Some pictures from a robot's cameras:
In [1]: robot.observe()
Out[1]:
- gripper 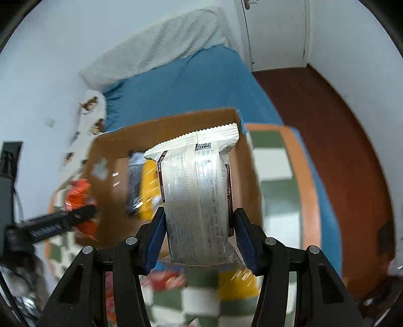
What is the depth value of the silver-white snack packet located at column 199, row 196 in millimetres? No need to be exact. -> 103
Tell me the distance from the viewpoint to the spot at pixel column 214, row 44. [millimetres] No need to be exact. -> 1117
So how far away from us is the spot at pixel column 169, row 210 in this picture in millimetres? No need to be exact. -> 108
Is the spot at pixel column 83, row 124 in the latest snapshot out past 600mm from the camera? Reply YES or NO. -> YES
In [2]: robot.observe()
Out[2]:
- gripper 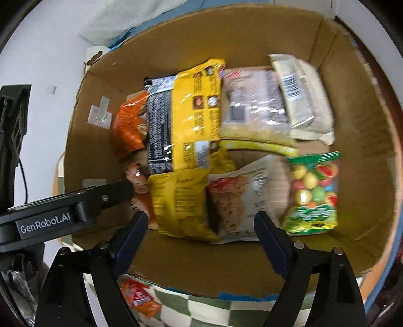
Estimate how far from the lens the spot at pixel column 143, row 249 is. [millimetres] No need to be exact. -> 147
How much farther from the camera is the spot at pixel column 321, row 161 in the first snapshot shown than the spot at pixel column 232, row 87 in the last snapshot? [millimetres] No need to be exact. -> 823
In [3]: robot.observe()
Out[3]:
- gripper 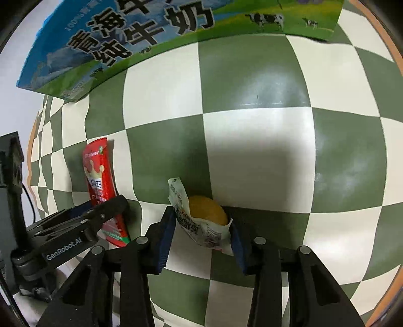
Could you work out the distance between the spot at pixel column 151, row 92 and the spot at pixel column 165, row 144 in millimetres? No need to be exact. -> 47
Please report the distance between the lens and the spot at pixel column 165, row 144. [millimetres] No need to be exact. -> 115
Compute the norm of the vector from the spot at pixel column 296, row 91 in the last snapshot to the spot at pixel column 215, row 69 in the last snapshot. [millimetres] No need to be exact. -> 59
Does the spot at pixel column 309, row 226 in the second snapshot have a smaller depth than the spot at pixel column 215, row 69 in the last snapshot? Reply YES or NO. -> NO
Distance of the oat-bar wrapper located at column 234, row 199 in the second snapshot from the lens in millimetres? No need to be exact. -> 147
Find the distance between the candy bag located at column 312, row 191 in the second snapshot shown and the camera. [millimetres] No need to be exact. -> 128
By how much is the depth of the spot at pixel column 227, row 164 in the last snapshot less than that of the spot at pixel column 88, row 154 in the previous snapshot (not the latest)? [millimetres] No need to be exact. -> 83
